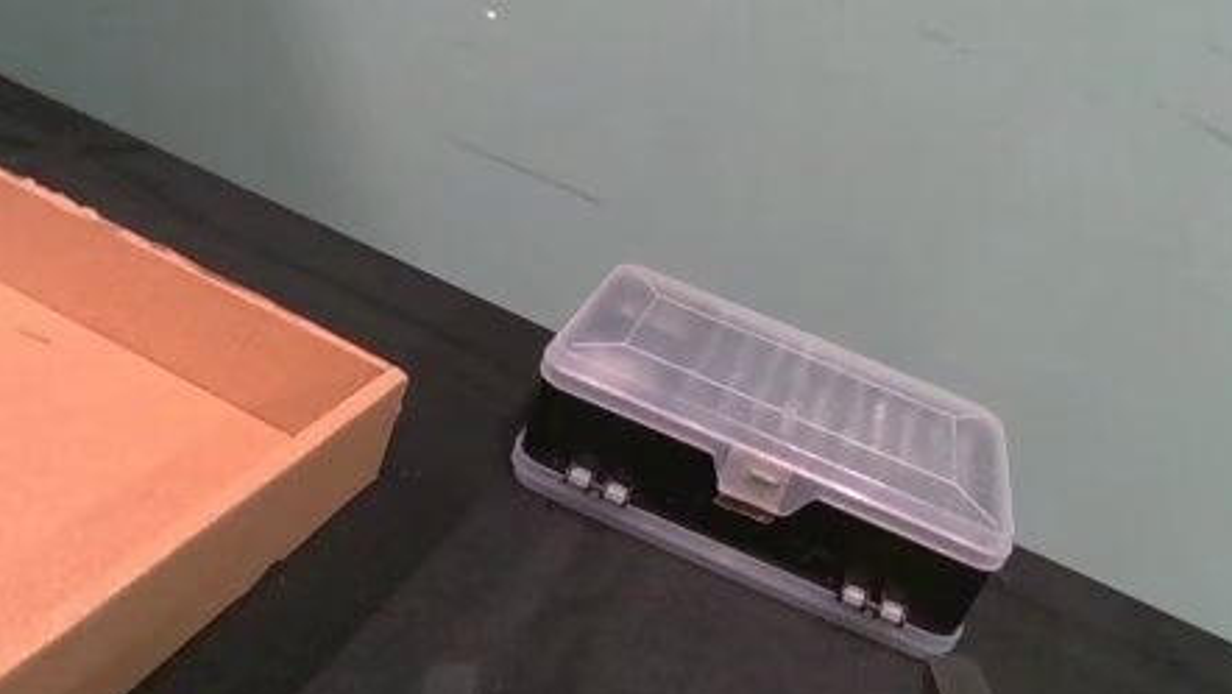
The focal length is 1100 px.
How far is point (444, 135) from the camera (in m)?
0.758
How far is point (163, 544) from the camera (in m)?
0.239
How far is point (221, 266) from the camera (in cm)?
42.8
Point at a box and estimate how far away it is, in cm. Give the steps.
Location: (717, 433)
Endpoints: (543, 358), (1007, 557)
Size in pixels = sqrt((1007 - 543)^2 + (557 - 358)^2) = 505 px
Real size ≈ 15.3 cm
Distance = focal length * real size / size in pixels = 1100 * 15.3 / 505 = 33.3 cm
